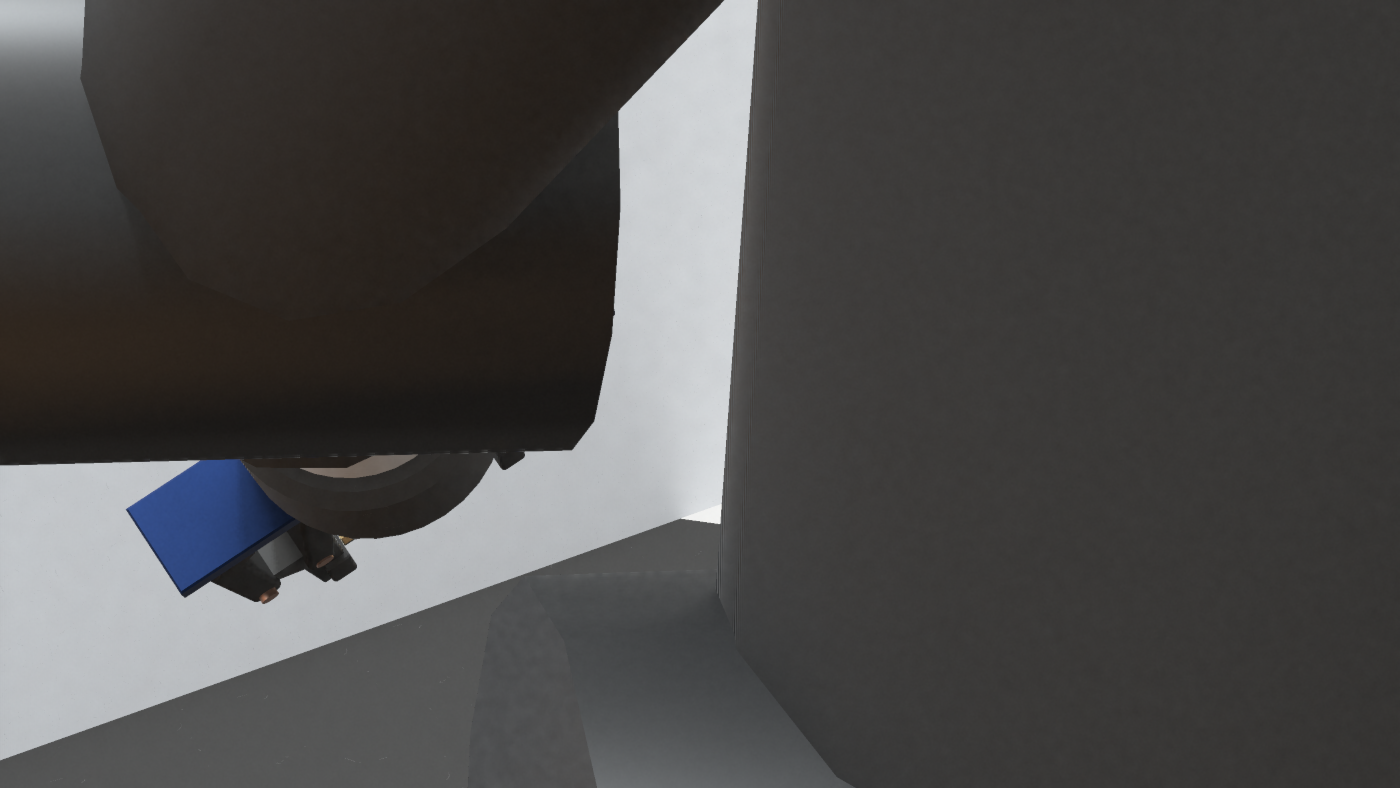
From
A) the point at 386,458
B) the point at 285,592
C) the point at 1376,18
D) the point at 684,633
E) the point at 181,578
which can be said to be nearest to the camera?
the point at 1376,18

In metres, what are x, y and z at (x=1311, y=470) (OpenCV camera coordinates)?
(0.045, 0.006, 0.228)

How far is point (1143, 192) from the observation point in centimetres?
22.1

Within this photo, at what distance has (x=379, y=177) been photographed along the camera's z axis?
39.7cm

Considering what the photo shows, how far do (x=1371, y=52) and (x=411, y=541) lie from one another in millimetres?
4245

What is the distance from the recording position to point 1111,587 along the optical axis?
23.2cm

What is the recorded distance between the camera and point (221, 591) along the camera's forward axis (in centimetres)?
408.1

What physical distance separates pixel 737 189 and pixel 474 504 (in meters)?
0.830

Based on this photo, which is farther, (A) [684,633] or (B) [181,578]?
(B) [181,578]

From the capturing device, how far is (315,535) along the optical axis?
0.682m

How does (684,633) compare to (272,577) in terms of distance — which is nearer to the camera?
(684,633)

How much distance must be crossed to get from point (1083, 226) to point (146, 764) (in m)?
3.637

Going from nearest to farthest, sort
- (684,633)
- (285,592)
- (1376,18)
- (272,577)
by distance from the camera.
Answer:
(1376,18) → (684,633) → (272,577) → (285,592)

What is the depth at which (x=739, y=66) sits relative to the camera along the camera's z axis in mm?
5038

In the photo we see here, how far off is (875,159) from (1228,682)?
0.048m

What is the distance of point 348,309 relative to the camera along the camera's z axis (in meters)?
0.448

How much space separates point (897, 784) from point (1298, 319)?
51 mm

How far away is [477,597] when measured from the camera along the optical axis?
4.549 metres

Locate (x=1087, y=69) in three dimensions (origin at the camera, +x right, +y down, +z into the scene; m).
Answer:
(0.028, -0.023, 0.218)

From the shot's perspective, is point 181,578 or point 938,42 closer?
point 938,42

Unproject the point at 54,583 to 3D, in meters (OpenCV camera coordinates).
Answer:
(-0.800, 0.235, 3.806)

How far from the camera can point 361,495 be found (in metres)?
0.616
